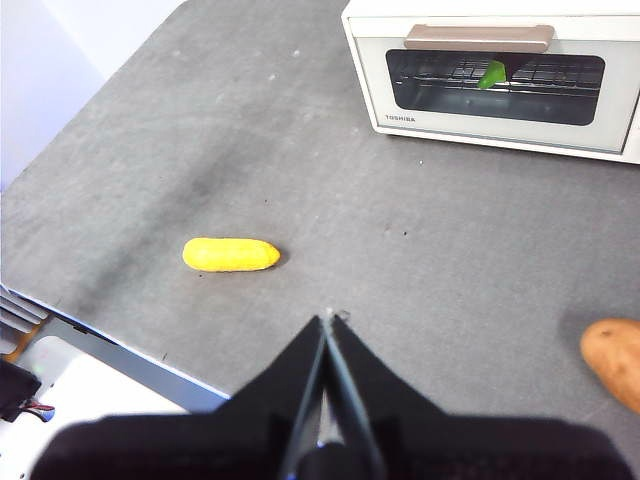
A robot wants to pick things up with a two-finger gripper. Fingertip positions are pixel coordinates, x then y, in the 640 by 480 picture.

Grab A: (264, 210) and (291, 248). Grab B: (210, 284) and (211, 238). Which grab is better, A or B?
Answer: B

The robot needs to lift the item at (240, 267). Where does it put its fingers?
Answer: [[226, 287], [243, 236]]

